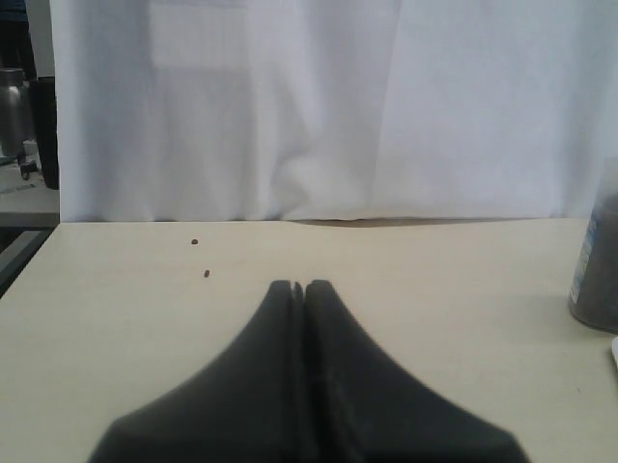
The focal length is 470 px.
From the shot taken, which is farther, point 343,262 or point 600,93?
point 600,93

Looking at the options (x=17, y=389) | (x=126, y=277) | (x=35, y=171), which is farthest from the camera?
(x=35, y=171)

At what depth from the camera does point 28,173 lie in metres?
0.734

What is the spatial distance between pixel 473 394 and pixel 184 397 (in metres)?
0.360

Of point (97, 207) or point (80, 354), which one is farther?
point (97, 207)

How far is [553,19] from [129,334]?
0.602 meters

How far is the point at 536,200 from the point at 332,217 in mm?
312

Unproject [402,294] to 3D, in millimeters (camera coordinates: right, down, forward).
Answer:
(99, 89, 495)

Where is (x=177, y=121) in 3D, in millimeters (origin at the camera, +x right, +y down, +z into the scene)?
(-152, -104, 559)

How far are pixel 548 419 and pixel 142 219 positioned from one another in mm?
481

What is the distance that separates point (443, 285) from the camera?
0.521 meters

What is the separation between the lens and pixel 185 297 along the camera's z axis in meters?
0.458

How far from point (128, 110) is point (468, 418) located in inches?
21.71

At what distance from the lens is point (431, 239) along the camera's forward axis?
625 mm

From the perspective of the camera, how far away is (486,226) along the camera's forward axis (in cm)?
68.1

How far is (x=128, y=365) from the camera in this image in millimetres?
370

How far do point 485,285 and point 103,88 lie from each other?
475 mm

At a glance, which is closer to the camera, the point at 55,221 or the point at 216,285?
the point at 216,285

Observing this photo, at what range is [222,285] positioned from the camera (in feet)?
1.582

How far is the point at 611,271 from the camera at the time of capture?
0.440 m

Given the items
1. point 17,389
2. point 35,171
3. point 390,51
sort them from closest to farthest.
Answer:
point 17,389
point 390,51
point 35,171

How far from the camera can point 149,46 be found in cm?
52.3

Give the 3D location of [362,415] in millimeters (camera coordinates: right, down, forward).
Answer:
(7, 26, 61)
